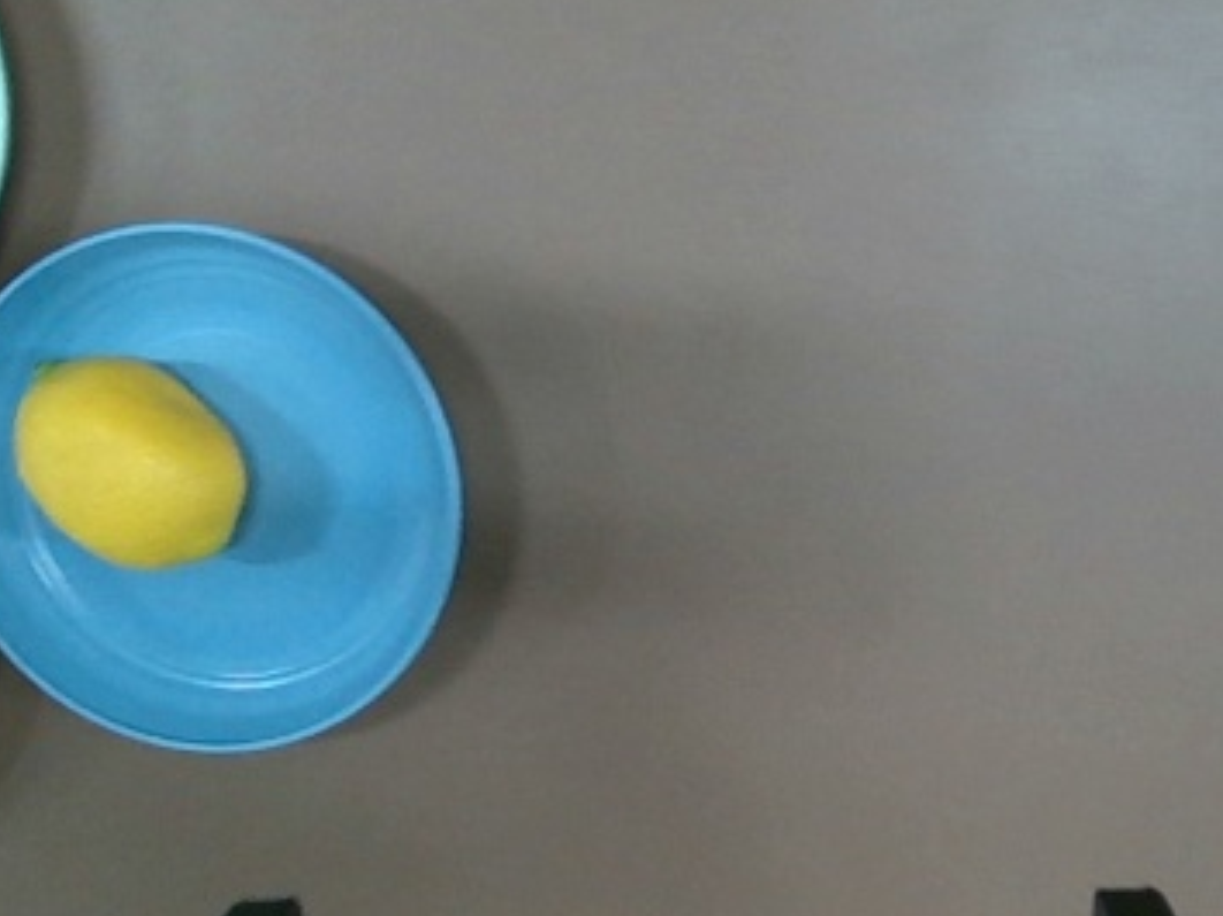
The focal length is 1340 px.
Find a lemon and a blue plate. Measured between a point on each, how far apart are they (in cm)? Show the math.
Lemon: pixel (129, 461), depth ≈ 44.1 cm
Blue plate: pixel (243, 651), depth ≈ 50.3 cm
Gap in the image plane ≈ 7.5 cm
Depth gap = 50.3 − 44.1 = 6.2 cm
Total distance = √(gap in the image plane² + depth gap²) = √(7.5² + 6.2²) = 9.7 cm
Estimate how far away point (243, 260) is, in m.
0.473
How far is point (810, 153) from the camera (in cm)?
47.3
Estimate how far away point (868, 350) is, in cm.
48.4
